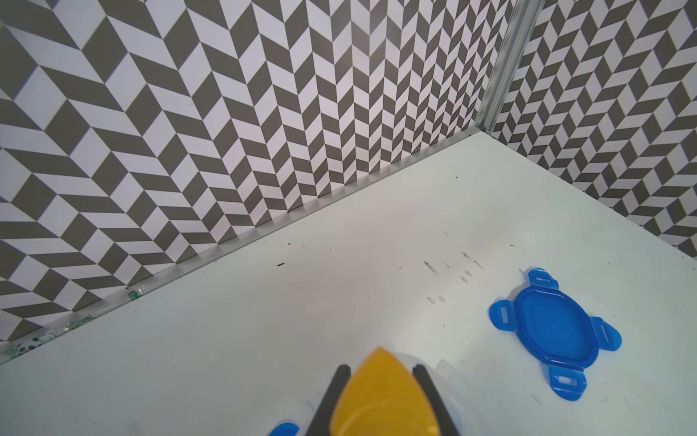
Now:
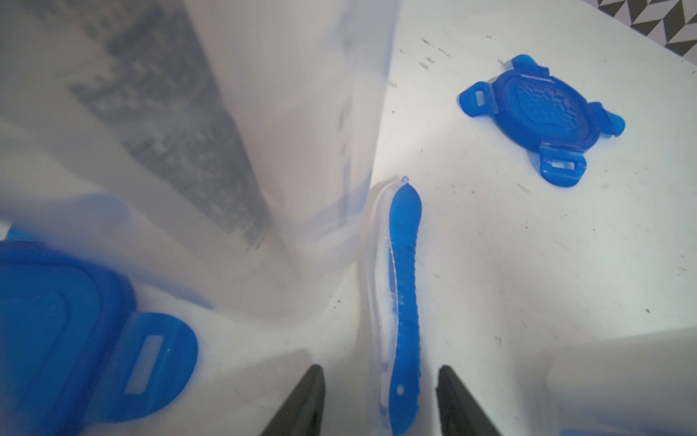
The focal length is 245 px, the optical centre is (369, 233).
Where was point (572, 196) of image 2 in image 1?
[576, 408]
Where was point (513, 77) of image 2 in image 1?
[529, 293]
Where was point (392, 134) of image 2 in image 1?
[443, 347]
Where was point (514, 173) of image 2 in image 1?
[531, 385]
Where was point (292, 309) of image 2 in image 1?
out of view
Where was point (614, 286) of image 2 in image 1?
out of view
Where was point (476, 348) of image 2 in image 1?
out of view
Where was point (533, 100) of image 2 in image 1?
[545, 317]
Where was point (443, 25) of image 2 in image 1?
[477, 235]
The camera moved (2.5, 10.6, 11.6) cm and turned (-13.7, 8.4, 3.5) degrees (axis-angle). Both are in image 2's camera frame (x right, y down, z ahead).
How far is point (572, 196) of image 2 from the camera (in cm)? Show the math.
In image 1: (576, 408)
Lens distortion: small, but non-square pixels can throw off triangulation
Depth by eye ~ 16.6 cm
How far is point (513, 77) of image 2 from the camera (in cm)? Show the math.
In image 1: (529, 293)
Lens distortion: small, but non-square pixels can throw off triangulation
Depth by eye ~ 20.5 cm
